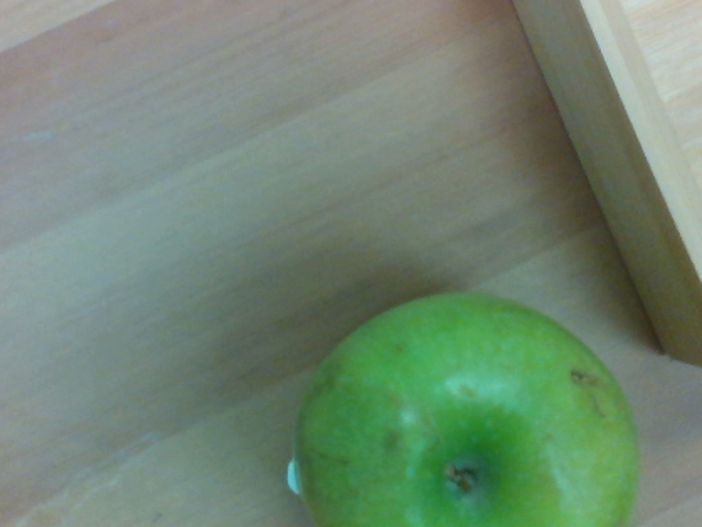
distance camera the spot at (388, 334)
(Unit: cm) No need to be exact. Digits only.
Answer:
20
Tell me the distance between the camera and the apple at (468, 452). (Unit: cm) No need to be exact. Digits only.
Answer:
19
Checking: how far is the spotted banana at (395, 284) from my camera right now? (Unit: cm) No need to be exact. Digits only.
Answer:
Not visible.
